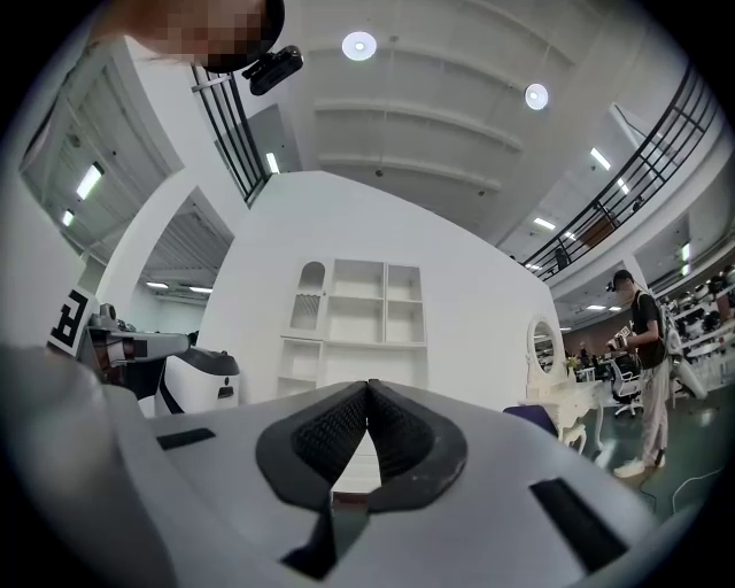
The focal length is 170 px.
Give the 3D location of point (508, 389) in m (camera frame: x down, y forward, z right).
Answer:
(0.839, 1.157, 1.226)

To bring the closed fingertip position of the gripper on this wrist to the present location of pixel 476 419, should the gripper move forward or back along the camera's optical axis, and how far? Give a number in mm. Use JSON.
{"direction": "back", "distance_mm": 50}

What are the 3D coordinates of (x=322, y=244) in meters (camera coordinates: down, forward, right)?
(-0.493, 1.628, -0.451)

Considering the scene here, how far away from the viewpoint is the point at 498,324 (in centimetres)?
140.6

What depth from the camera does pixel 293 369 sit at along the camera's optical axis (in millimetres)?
1187

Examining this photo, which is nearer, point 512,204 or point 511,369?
point 511,369

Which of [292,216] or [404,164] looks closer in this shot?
[292,216]

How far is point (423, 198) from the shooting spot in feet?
15.623

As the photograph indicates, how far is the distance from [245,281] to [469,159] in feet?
19.229

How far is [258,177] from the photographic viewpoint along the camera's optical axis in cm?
207.6

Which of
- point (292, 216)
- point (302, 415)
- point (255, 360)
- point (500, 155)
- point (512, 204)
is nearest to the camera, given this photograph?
point (302, 415)

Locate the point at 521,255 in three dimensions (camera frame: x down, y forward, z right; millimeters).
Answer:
(-1333, 4719, 5272)

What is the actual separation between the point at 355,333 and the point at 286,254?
1008 mm

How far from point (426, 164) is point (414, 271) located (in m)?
4.584

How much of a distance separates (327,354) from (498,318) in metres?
1.587

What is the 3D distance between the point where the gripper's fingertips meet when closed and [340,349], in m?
1.236

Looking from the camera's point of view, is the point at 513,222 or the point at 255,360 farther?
the point at 513,222

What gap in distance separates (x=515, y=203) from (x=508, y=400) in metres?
5.757

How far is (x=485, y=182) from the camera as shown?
4.040 m

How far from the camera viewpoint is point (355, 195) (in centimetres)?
199.2

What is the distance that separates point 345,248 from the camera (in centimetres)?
161.7

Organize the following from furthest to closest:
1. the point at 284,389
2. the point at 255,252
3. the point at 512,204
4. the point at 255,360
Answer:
the point at 512,204 → the point at 255,252 → the point at 255,360 → the point at 284,389

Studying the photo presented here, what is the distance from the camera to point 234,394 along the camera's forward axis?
0.871 metres

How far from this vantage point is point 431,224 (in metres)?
1.862

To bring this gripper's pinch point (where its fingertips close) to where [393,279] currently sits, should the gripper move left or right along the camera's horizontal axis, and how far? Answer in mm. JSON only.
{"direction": "right", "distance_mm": 227}

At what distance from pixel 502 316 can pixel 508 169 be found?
5.248m

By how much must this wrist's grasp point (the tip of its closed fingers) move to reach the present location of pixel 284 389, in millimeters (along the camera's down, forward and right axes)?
(597, 916, -563)
